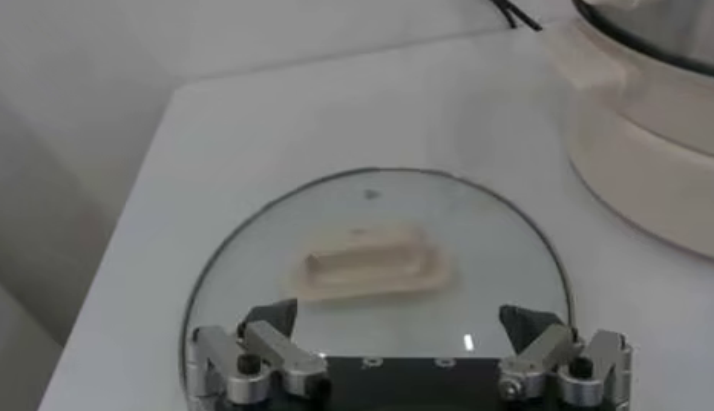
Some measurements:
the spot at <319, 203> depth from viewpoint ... 453 millimeters
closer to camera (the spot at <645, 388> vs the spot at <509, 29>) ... the spot at <645, 388>
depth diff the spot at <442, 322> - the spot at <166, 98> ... -323 millimeters
